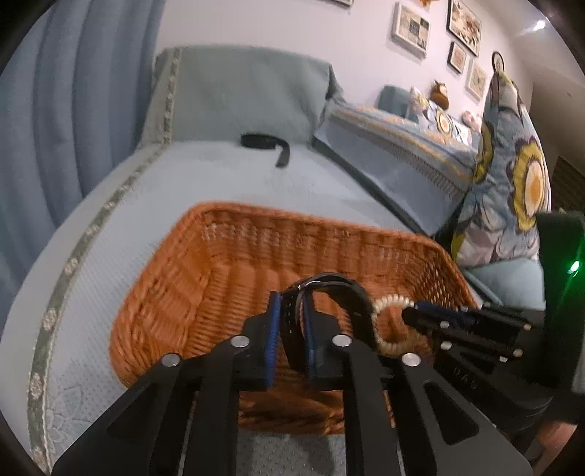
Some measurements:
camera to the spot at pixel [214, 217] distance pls around 21.7 cm
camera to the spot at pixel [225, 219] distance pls around 22.2 cm
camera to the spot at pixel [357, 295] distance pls around 12.9 cm
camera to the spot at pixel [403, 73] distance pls around 96.8 cm
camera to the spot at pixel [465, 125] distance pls around 122.7 cm
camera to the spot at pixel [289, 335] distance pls around 11.0 cm
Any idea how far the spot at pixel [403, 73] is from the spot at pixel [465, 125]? around 77.3 cm
